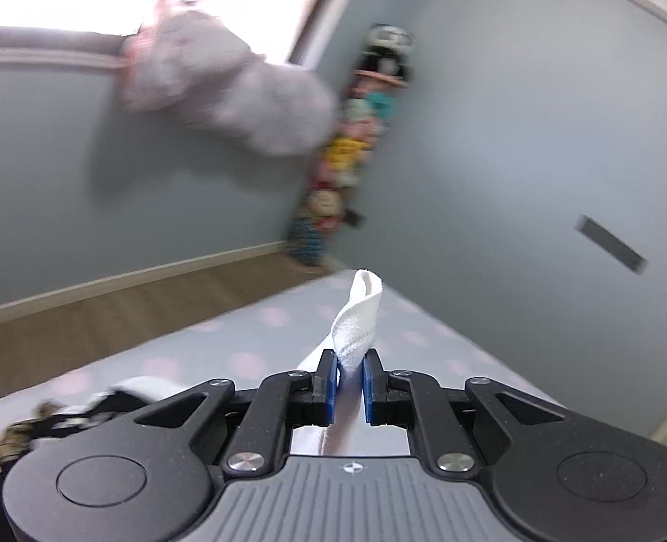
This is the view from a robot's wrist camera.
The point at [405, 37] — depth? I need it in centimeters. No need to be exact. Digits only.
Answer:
160
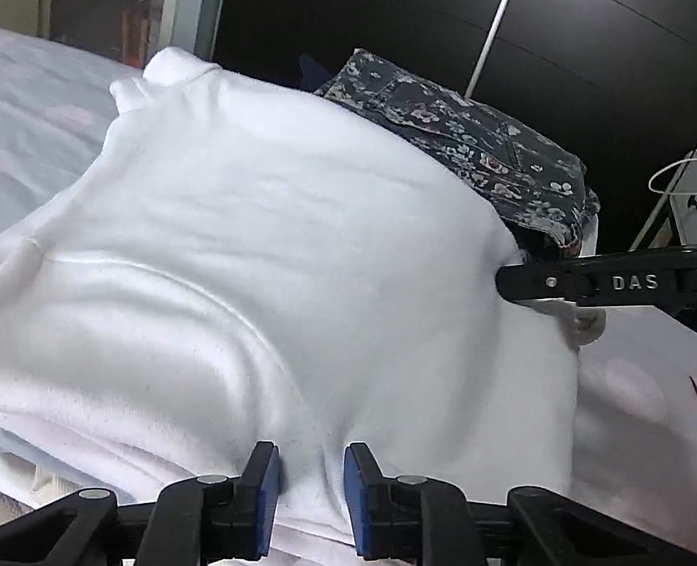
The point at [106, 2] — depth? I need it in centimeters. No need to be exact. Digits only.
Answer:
255
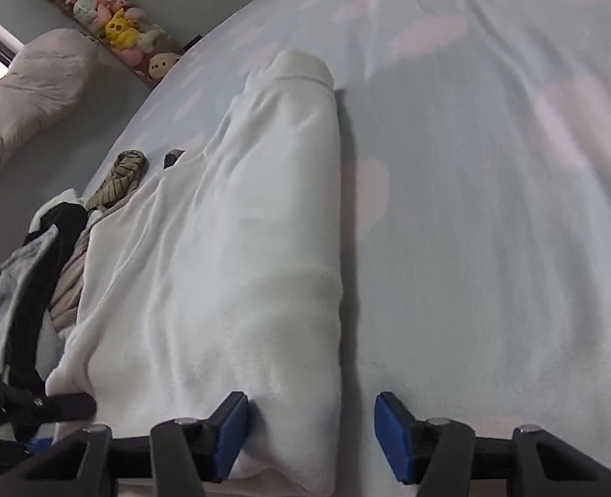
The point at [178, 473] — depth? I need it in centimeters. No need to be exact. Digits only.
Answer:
7
